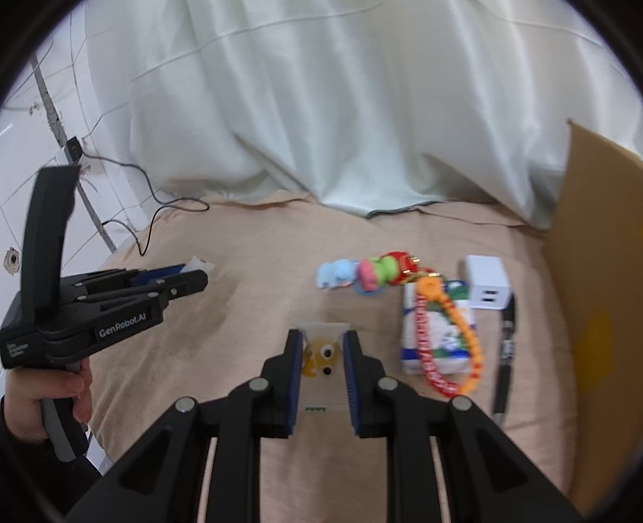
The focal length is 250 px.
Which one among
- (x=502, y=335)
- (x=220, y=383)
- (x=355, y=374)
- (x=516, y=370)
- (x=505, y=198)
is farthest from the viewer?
(x=505, y=198)

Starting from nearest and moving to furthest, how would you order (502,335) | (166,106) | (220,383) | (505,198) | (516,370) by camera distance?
(516,370)
(502,335)
(220,383)
(505,198)
(166,106)

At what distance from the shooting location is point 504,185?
0.712 ft

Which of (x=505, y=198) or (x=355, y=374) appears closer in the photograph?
(x=355, y=374)

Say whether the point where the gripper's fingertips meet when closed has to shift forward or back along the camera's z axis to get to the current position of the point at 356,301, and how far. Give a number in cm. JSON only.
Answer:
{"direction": "forward", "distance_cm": 9.8}

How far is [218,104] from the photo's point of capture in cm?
28.7

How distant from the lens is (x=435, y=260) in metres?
0.243

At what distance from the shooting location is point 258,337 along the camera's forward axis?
8.56 inches

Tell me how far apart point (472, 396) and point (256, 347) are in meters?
0.183

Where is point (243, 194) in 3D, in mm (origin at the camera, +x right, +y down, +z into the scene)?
(-163, -163, 471)

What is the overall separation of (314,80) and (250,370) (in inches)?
13.99

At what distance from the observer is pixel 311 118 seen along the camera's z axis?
0.982 ft

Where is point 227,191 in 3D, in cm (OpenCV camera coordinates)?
(-19.9, -17.3, 47.1)

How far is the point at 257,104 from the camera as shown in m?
0.279

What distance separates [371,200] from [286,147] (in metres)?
0.149

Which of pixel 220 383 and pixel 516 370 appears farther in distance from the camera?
pixel 220 383

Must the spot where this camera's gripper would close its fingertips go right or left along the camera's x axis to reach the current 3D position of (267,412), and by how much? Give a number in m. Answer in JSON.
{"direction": "left", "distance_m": 0.019}

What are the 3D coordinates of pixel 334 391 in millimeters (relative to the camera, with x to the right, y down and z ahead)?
(7, 64, 123)

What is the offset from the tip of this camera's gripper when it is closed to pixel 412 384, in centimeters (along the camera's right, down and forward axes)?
(6.4, 4.3, 2.7)

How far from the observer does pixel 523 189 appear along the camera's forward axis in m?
0.205

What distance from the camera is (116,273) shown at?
0.530 ft

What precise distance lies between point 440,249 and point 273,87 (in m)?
0.304

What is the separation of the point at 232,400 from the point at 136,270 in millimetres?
182

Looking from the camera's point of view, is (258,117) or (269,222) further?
(269,222)

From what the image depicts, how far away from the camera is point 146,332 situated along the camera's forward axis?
0.246 metres

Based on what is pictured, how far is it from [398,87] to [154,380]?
0.438 m

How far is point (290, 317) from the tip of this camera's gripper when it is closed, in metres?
0.104
